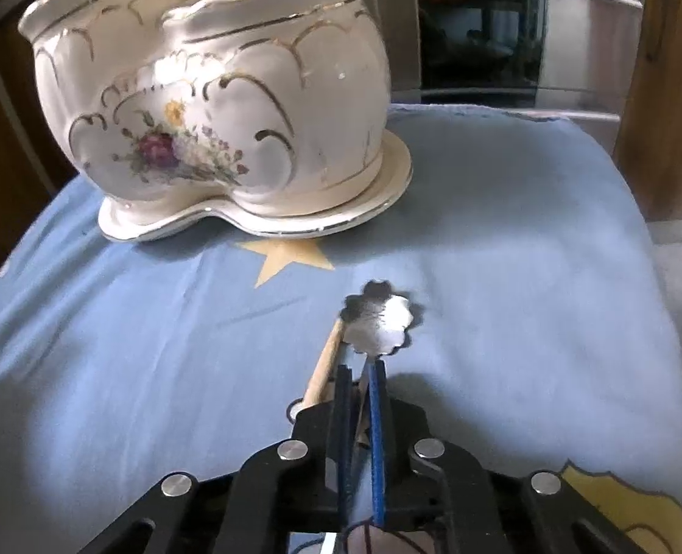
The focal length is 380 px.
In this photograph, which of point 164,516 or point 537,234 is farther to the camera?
point 537,234

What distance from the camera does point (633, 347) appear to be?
11.3 cm

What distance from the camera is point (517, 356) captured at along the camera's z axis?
124mm

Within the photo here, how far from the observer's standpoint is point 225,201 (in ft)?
0.574

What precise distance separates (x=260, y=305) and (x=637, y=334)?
6.32 inches

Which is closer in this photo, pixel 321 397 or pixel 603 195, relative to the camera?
pixel 321 397

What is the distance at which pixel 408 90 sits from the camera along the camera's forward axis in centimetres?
49.2

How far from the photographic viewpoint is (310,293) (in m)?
0.159

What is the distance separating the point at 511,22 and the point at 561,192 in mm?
406

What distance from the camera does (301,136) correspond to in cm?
12.5

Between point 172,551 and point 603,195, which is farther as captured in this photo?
point 603,195

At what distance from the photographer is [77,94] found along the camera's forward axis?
0.376 feet

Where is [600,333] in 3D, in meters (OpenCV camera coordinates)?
(0.102, 0.022, 0.122)

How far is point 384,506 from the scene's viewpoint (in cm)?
6.7

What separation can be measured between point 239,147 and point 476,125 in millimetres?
162

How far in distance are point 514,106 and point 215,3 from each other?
1.799 feet

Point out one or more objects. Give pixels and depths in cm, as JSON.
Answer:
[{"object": "oven", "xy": [514, 5], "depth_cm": 37.8}, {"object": "white double ceramic utensil holder", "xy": [216, 108], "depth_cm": 11.6}, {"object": "blue cloth", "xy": [514, 248], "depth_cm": 15.7}, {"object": "flower-shaped silver bowl", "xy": [383, 324], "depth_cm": 14.2}]

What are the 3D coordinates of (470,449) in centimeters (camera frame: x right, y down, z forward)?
(4.1, 5.5, 10.6)
